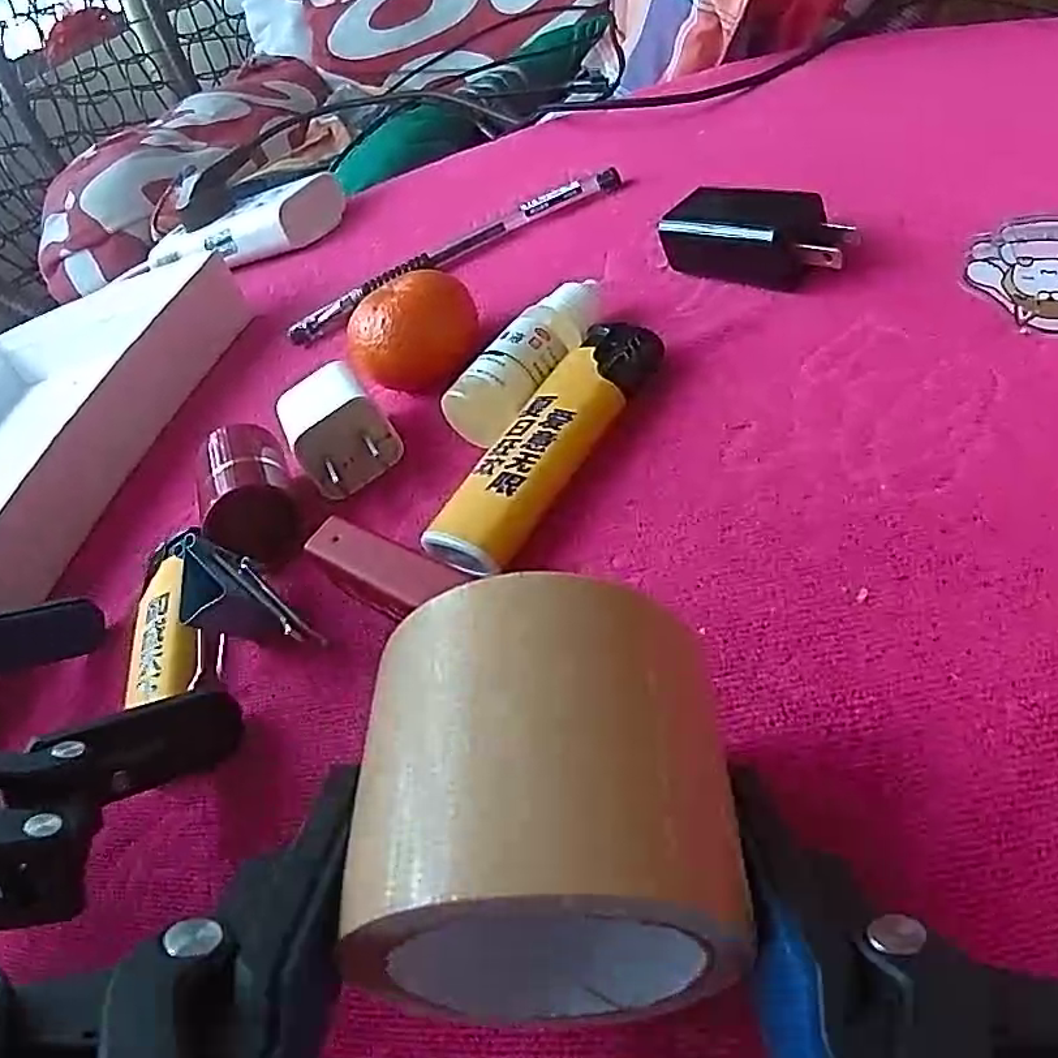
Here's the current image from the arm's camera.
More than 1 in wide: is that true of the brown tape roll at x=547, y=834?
Yes.
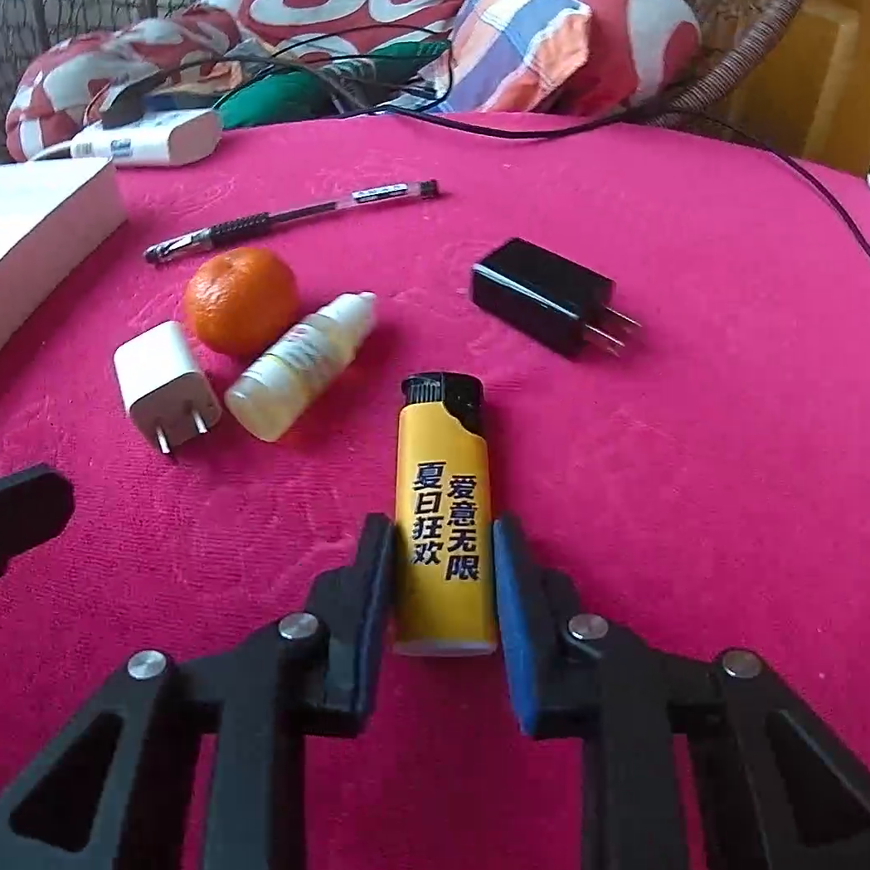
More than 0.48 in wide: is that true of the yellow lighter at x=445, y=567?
Yes.
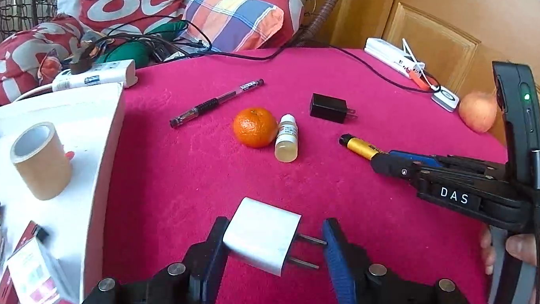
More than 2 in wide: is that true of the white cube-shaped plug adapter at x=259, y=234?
No.
